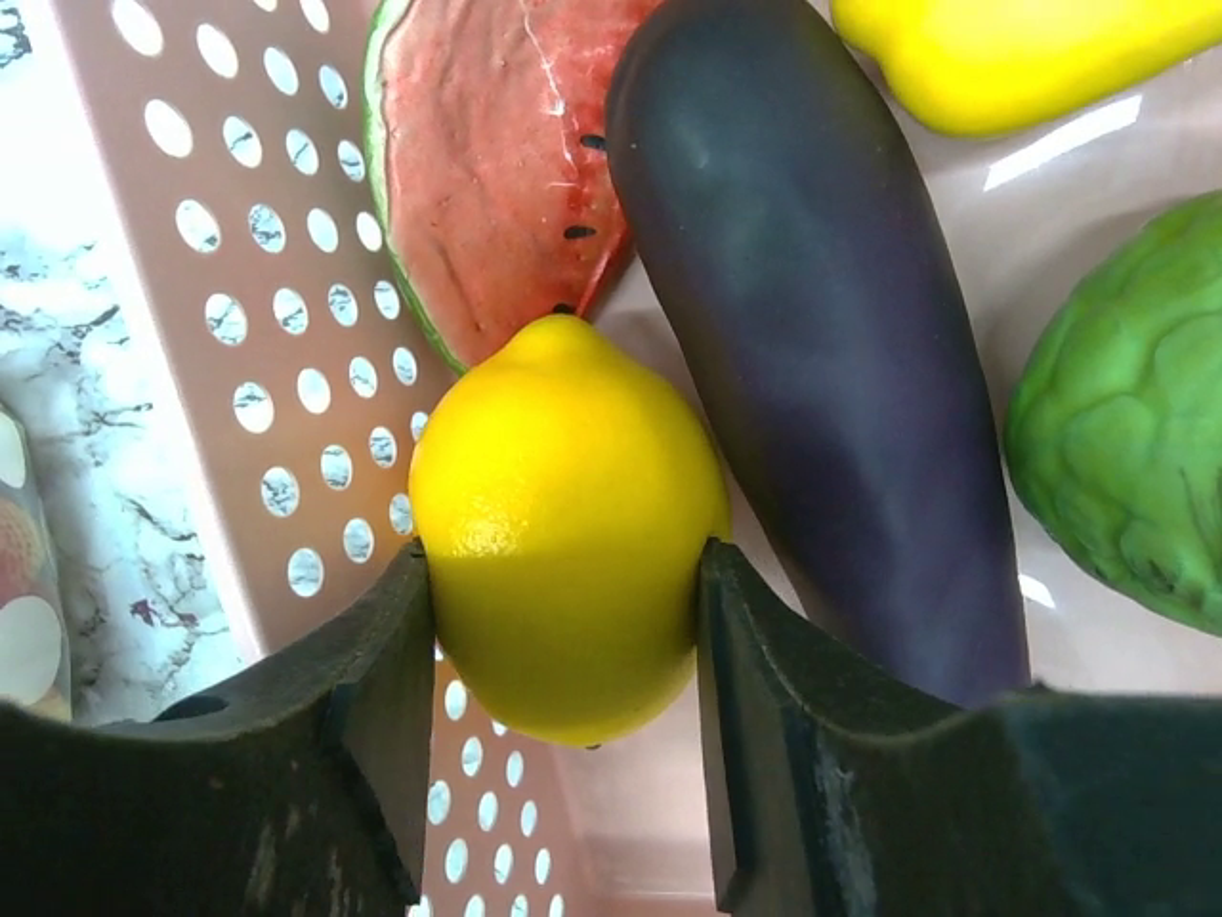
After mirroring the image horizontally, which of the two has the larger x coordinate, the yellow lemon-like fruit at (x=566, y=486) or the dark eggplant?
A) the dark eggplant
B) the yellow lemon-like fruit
B
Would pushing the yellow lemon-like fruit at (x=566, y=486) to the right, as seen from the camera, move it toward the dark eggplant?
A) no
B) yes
B
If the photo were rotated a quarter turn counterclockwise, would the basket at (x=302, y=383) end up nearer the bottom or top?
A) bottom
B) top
A
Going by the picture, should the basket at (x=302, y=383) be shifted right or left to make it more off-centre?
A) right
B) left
B
